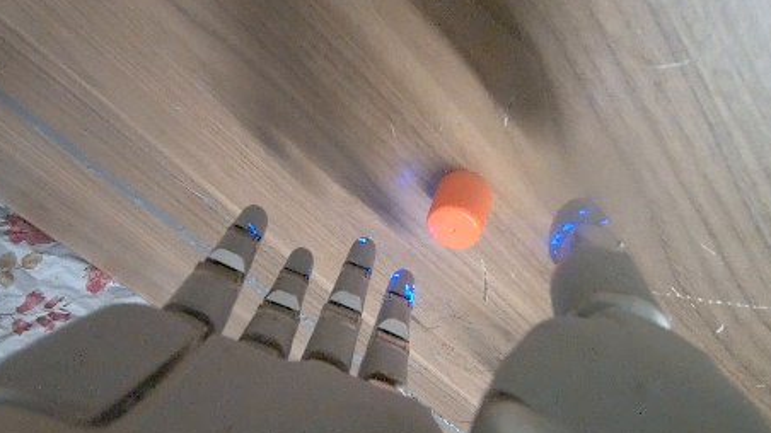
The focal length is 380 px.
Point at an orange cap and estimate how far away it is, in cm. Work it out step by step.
Position in the image: (456, 215)
Opposite edges: (433, 200), (485, 218)
Apparent size = sqrt((485 - 433)**2 + (218 - 200)**2) = 55 px
Real size ~ 2.4 cm
Depth = focal length * real size / apparent size = 380 * 2.4 / 55 = 16.6 cm
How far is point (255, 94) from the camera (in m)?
0.195
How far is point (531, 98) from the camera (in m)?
0.146
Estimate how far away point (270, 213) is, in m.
0.266
